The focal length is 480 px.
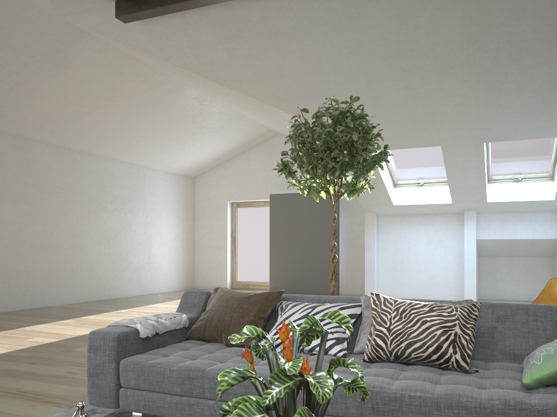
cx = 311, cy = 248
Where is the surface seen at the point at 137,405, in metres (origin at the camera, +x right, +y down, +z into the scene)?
(-0.87, 0.79, 2.42)

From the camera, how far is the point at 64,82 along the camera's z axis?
268 inches

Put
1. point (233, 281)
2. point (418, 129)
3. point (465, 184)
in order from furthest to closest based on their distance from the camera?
point (233, 281), point (465, 184), point (418, 129)

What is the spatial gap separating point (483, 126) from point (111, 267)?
7.25 metres

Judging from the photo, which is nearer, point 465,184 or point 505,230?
point 465,184

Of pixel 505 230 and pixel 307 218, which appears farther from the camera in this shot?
pixel 307 218

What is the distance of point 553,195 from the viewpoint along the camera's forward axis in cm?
802

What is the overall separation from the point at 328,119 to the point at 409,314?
490 cm

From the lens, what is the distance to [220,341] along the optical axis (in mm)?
2852

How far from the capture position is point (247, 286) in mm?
11725

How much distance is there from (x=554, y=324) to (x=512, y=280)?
7440 millimetres

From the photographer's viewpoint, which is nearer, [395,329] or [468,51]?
[395,329]

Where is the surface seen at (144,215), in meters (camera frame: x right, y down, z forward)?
(-3.61, -0.70, 10.40)

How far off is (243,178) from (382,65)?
21.1 ft

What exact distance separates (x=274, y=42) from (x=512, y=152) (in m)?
4.21

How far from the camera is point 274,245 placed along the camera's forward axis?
1090 cm

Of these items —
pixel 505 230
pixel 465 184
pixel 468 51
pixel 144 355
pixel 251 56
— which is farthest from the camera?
pixel 505 230

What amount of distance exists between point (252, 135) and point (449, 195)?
4647 mm

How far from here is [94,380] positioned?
2508 millimetres

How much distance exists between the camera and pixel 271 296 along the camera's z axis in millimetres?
2907

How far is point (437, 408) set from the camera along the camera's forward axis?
188 centimetres

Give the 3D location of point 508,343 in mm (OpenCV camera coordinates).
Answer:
(1001, 485, 2459)

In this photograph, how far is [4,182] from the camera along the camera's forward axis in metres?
7.47
